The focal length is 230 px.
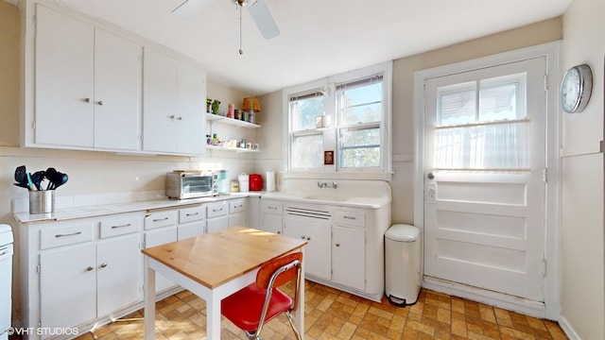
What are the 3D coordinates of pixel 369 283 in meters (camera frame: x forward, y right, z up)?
(2.24, 0.65, -1.11)

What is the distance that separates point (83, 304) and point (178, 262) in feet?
4.35

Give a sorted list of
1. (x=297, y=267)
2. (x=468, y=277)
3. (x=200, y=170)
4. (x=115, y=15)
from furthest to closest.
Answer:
1. (x=200, y=170)
2. (x=468, y=277)
3. (x=115, y=15)
4. (x=297, y=267)

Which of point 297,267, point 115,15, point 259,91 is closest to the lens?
point 297,267

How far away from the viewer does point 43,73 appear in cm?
173

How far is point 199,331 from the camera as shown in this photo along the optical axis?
1829 mm

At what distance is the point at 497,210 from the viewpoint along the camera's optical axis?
2162mm

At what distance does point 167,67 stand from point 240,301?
95.7 inches

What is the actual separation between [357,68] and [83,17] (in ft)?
8.83

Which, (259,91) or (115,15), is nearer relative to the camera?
(115,15)

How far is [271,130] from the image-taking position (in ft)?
12.3

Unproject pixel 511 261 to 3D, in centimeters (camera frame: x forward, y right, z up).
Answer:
(212, 193, -84)

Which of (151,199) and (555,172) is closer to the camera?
(555,172)

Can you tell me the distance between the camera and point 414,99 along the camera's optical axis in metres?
2.56

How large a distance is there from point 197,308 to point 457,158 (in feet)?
9.63

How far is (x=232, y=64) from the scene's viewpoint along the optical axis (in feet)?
9.15

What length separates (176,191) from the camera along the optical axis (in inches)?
103

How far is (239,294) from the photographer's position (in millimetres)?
1450

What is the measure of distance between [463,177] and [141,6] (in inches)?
128

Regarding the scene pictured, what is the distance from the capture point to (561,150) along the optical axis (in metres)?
1.90

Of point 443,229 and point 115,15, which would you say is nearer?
point 115,15

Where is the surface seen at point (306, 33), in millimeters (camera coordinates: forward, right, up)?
(2148, 40, 1282)

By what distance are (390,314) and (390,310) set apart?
6 cm
